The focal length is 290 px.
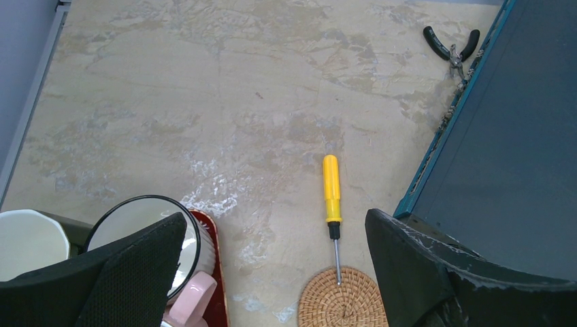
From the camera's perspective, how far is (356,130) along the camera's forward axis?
1.256 feet

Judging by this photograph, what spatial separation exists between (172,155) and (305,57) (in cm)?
22.6

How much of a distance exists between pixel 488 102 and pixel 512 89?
0.139ft

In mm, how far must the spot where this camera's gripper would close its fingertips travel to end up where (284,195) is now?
202

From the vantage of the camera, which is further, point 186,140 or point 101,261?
point 186,140

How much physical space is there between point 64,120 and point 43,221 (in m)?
0.20

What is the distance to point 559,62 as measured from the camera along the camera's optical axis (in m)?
0.38

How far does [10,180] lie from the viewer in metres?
0.34

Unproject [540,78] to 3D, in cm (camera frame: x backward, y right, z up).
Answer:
(-37.4, 32.1, 11.4)

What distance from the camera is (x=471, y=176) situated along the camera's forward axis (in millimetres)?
325

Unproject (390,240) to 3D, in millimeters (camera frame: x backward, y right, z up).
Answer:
(-113, 38, -29)

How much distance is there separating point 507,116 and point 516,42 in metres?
0.12

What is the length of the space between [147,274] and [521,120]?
1.392 feet

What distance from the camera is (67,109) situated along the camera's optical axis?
37.0cm

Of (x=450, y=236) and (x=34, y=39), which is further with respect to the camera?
(x=34, y=39)

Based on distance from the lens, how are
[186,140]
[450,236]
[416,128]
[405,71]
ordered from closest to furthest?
[450,236] → [186,140] → [416,128] → [405,71]

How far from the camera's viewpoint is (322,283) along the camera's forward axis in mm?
317

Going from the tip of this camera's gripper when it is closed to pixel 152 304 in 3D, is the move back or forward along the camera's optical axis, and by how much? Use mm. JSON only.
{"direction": "back", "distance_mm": 39}

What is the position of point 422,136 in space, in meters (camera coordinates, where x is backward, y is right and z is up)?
(-0.385, 0.172, 0.039)

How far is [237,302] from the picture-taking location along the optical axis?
12.18 inches

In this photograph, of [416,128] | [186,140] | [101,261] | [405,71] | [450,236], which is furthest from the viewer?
[405,71]

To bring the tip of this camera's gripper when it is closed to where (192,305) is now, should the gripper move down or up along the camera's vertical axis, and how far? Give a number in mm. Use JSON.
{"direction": "down", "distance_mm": 80}

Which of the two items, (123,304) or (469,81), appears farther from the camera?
(469,81)

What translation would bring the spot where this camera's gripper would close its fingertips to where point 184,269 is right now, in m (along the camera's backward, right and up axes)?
(-0.085, -0.079, -0.058)

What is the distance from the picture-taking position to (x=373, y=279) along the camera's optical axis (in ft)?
1.07

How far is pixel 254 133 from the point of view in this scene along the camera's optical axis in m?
0.37

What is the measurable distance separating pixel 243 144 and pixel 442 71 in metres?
0.30
